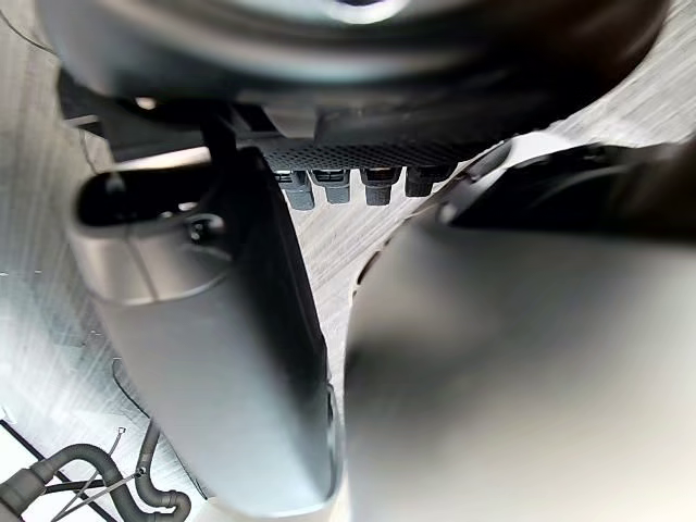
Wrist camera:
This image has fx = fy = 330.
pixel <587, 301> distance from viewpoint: 72 millimetres.
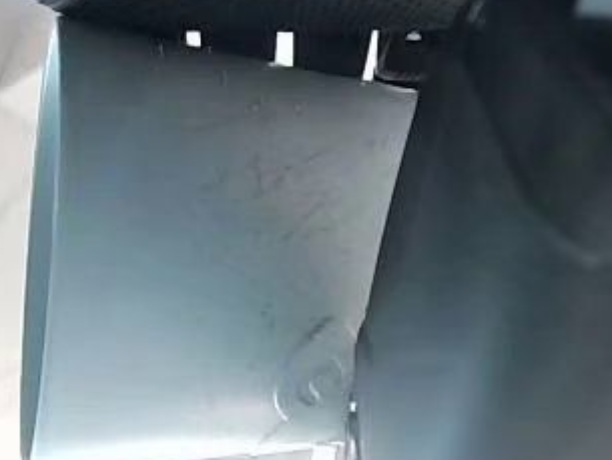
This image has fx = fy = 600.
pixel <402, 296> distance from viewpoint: 65 millimetres.
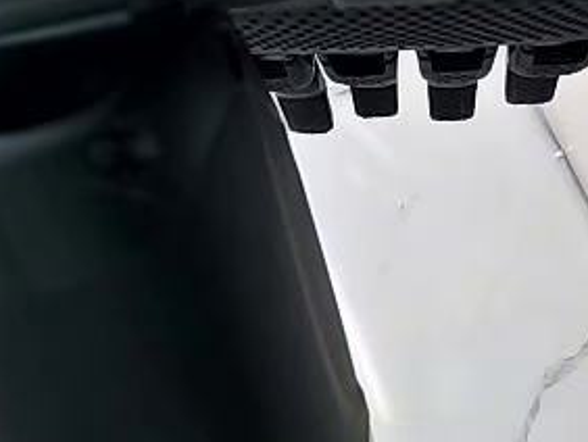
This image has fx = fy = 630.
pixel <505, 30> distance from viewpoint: 84 millimetres.
